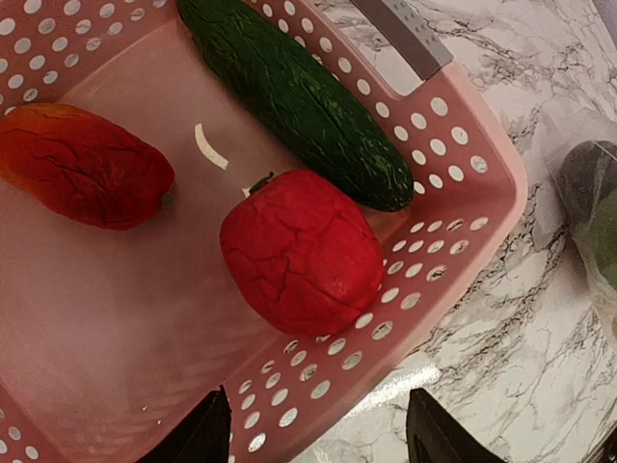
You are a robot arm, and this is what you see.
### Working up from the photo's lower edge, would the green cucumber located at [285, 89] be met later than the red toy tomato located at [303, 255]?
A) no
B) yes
B

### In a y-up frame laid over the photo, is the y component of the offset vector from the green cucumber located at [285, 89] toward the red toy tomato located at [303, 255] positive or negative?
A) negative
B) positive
A

